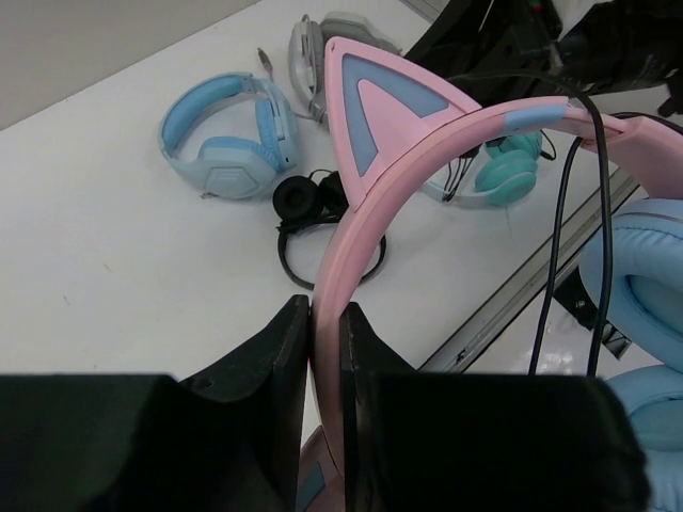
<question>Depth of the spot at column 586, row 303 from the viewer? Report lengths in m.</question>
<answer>Along the camera's viewing axis, the spot at column 586, row 303 is 0.577 metres out.</answer>
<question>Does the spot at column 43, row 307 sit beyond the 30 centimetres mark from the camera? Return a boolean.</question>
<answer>true</answer>
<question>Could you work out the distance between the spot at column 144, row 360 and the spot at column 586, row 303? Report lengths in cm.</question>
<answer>The distance from the spot at column 144, row 360 to the spot at column 586, row 303 is 59.3 centimetres.</answer>
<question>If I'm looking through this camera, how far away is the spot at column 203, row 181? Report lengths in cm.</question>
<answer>The distance between the lens and the spot at column 203, row 181 is 57.5 centimetres.</answer>
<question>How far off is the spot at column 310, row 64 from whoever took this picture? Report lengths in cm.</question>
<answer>The camera sees the spot at column 310, row 64 at a depth of 63.5 centimetres.</answer>
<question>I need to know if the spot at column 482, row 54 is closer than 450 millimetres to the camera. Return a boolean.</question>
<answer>true</answer>
